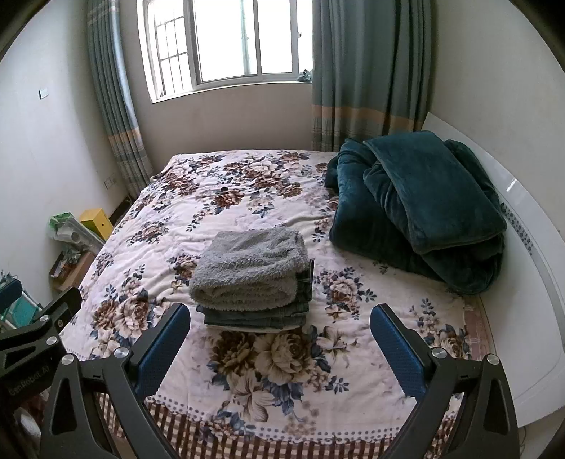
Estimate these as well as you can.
what's the real distance the bundled dark teal blanket at pixel (414, 210) to the spot at pixel (303, 101)
122 centimeters
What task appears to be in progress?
Possibly folding or tidying laundry.
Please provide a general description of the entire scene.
The photo shows a bedroom with a bed covered by a floral-patterned sheet, with fabric items resting on top of it. A bright window framed by long curtains is at the back of the room. Black robotic parts are visible along the lower part of the photo.
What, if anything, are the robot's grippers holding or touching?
Nothing visible.
From the camera's point of view, is the bundled dark teal blanket at pixel (414, 210) more than 100 centimeters away?
No
